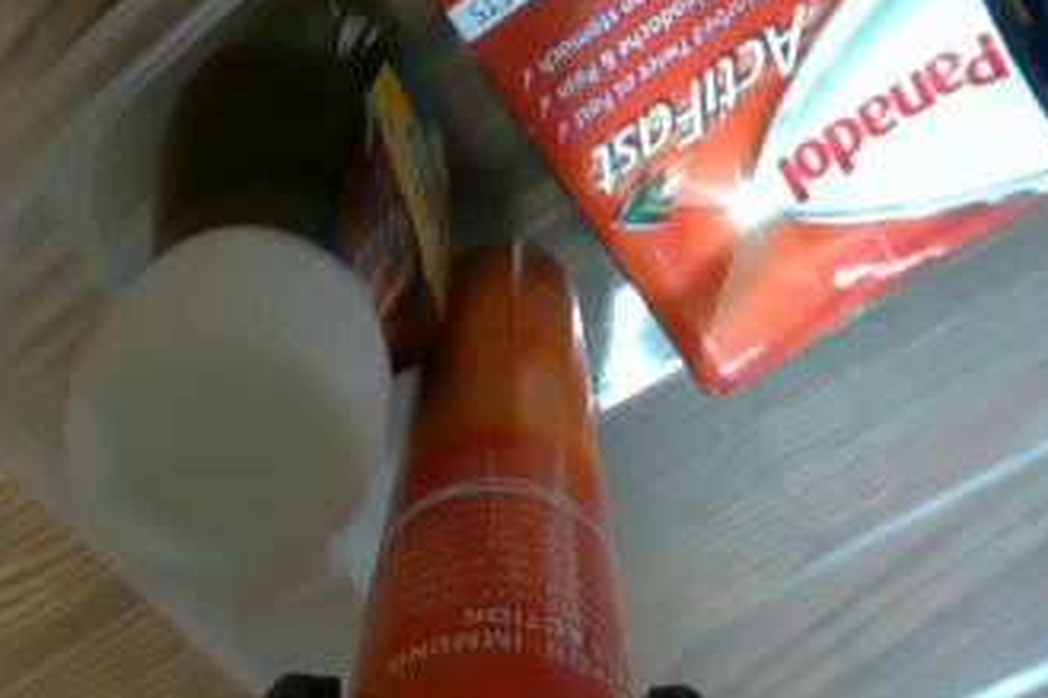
### Please work out how wide the white cap at pixel [234, 374] is.
around 2.9 cm

### Give the depth of the white cap at pixel [234, 374] relative to the camera.
around 9.5 cm

